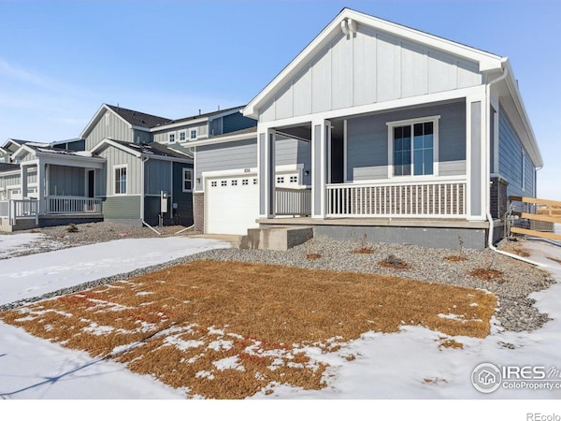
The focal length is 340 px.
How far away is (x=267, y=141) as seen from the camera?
1045 centimetres

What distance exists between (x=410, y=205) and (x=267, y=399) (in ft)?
22.4

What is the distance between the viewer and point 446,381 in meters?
2.58

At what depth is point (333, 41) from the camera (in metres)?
9.27

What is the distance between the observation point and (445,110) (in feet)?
29.6

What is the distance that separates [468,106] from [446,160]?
6.26 feet

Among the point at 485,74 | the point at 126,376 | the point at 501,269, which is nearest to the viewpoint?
the point at 126,376

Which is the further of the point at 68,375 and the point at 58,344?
the point at 58,344

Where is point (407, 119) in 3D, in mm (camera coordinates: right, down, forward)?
(3526, -2534, 9528)

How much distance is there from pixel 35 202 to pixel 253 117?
14306mm

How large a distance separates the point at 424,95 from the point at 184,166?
15133 millimetres

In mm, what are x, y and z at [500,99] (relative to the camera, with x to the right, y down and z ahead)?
(6016, -3025, 9308)

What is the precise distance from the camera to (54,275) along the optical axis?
23.8ft

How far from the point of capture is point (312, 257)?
7.56 m

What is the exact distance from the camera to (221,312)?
439 centimetres

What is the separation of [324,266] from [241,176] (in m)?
7.74

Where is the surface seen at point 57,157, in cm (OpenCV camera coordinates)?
(-1210, -287, 1897)

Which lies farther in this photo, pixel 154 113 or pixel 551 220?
pixel 154 113

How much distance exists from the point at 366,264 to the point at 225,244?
16.4 ft

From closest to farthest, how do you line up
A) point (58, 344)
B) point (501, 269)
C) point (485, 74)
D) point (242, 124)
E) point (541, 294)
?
point (58, 344), point (541, 294), point (501, 269), point (485, 74), point (242, 124)

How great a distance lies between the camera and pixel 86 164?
64.9 ft

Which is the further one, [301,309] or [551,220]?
[551,220]

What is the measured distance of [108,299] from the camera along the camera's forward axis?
5.29m
